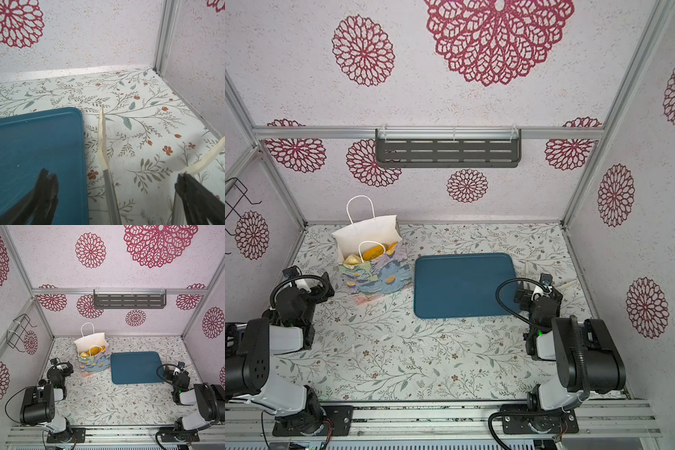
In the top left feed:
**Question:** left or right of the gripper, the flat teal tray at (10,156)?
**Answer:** Left

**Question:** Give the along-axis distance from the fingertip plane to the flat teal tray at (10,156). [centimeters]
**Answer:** 8.8 cm

